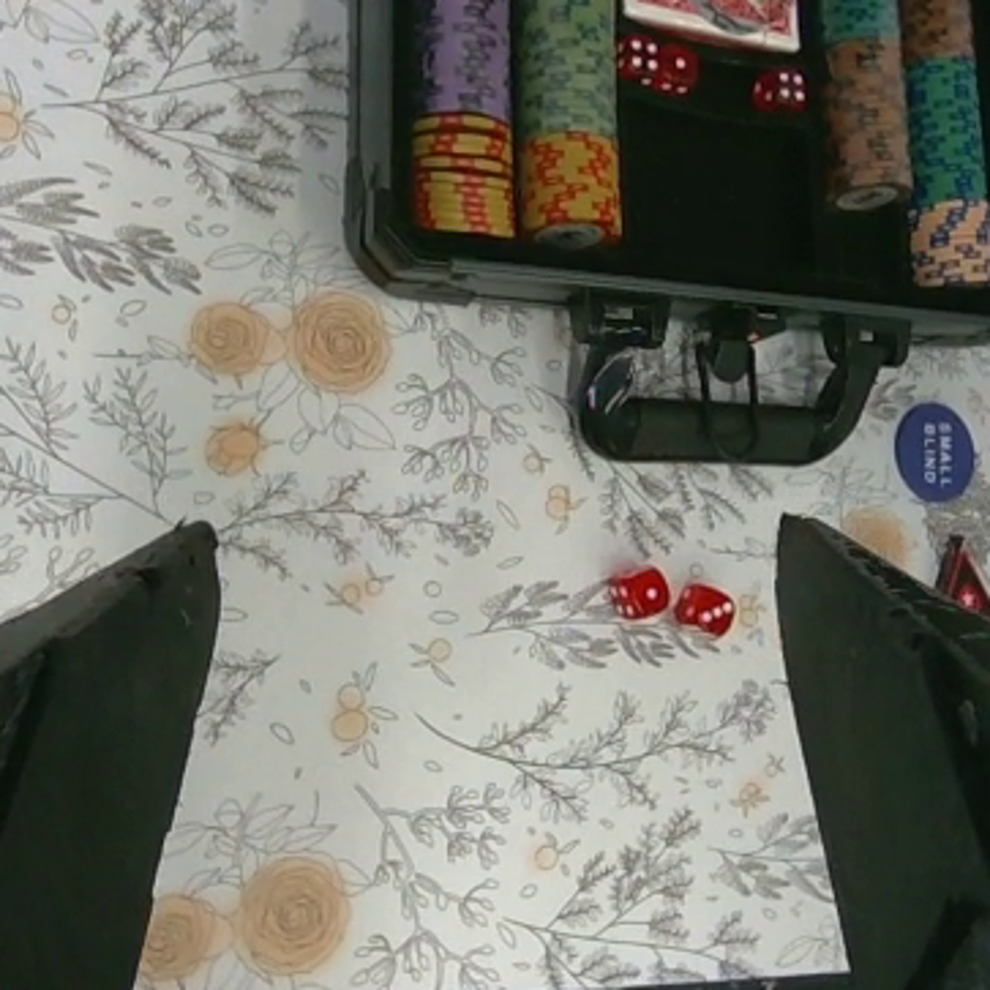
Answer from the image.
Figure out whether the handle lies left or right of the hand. right
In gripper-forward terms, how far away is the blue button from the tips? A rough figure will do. 234 millimetres
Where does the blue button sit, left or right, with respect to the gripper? right
